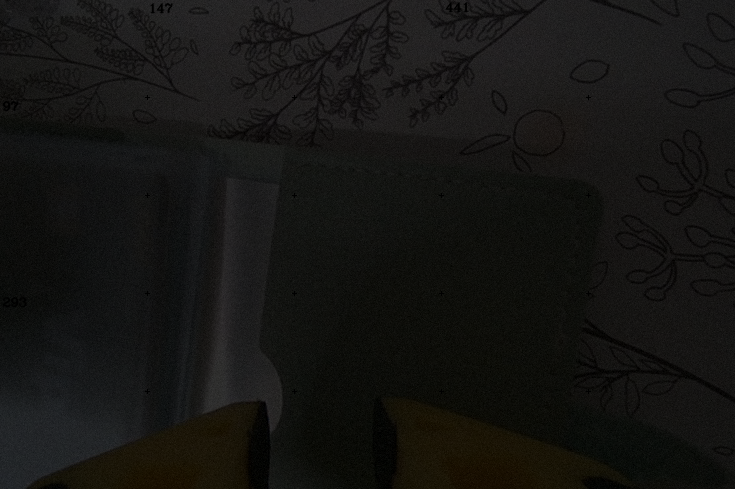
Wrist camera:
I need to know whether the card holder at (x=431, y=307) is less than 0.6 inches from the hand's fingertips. No
